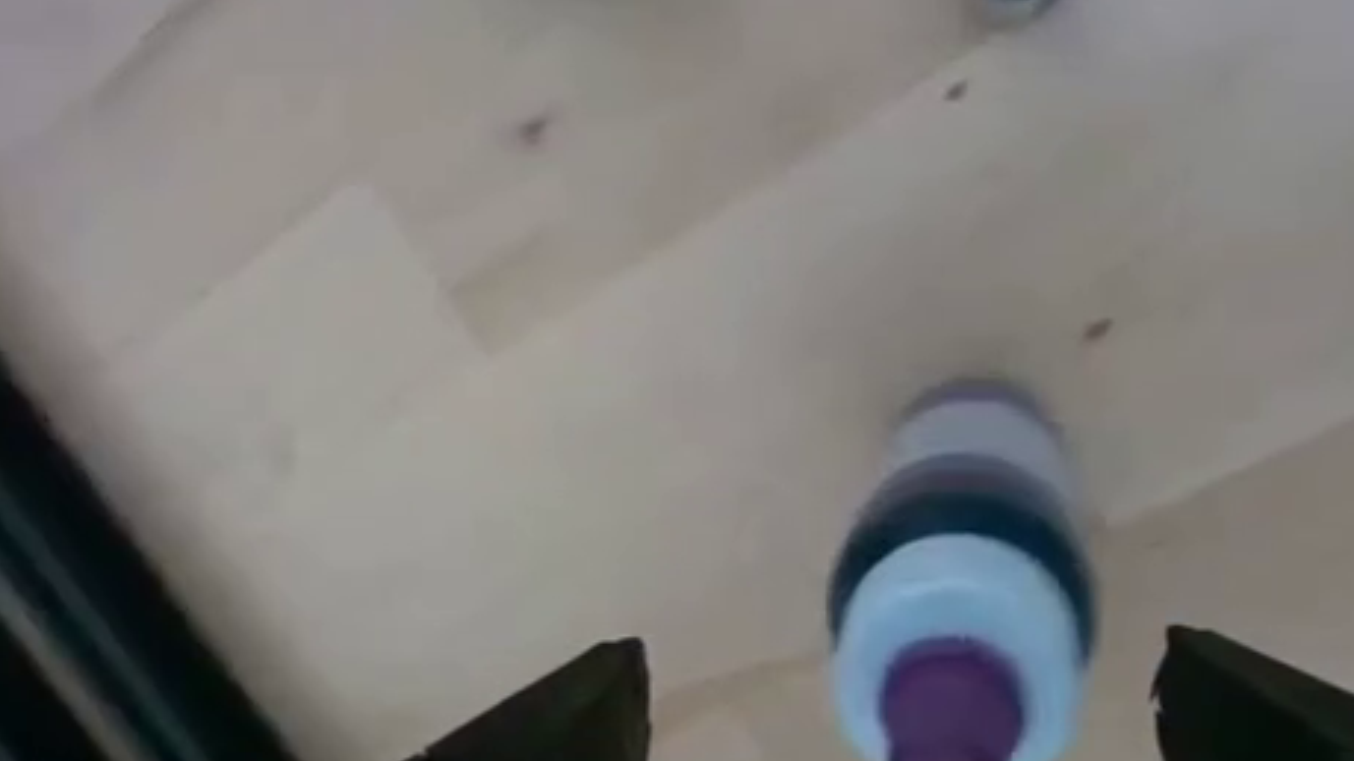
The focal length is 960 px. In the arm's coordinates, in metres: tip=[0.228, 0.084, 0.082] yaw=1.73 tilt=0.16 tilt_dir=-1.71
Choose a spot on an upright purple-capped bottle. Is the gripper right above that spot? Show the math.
Upright purple-capped bottle: pixel (954, 644)
Where the gripper would land: (900, 623)
Gap right in the picture ≈ 0.007 m
Gap up in the picture ≈ -0.002 m
Picture right, in the arm's axes = (cos(yaw), sin(yaw)) = (cos(1.73), sin(1.73)) = (-0.159, 0.987)
Picture up, in the arm's axes = (-sin(yaw), cos(yaw)) = (-0.987, -0.159)
Move = gap right × picture right + gap up × picture up = 0.007 × (-0.159, 0.987) + (-0.002) × (-0.987, -0.159) = (0.001, 0.007) m
Target = tip + move = (0.228, 0.084) + (0.001, 0.007) = (0.229, 0.091) m
Length of the move = √(0.001² + 0.007²) = 0.007 m
Lined up (within 0.02 m)? 0.007 < 0.02, so yes
